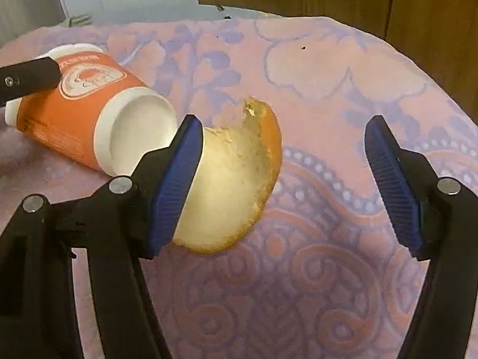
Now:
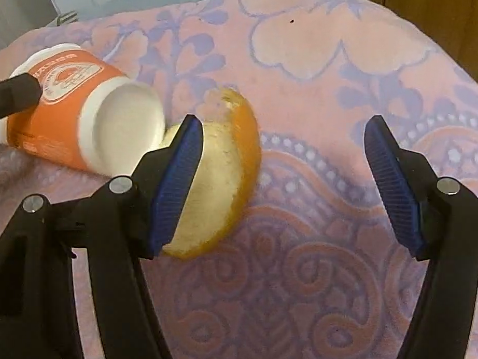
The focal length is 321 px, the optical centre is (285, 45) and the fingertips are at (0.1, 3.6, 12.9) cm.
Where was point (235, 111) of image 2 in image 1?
[259, 121]
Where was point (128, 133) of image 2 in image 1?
[141, 140]
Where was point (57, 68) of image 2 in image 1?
[79, 66]
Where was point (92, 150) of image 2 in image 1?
[106, 152]
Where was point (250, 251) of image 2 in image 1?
[261, 250]
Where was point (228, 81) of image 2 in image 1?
[243, 96]
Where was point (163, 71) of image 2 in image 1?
[180, 82]
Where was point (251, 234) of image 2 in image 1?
[262, 234]
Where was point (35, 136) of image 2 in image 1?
[48, 125]
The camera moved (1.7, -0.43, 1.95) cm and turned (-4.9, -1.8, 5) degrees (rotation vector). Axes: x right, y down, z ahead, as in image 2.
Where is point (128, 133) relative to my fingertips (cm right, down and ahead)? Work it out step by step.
Same point in image 1: (141, 140)
Lens distortion: too large to triangulate
Depth ~ 14.5 cm
Right of the camera ~ -8.0 cm
Down from the camera ~ 4.5 cm
From the fingertips = (right, down, depth) - fingertips = (-8.0, 4.5, 14.5) - (0.1, 3.6, 12.9) = (-8.1, 0.9, 1.6) cm
Between the fingers? no
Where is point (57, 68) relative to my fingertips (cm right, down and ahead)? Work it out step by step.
Same point in image 1: (79, 66)
Lens distortion: too large to triangulate
Depth ~ 15.7 cm
Right of the camera ~ -13.8 cm
Down from the camera ~ 1.4 cm
From the fingertips = (right, down, depth) - fingertips = (-13.8, 1.4, 15.7) - (0.1, 3.6, 12.9) = (-13.9, -2.2, 2.8) cm
Between the fingers? no
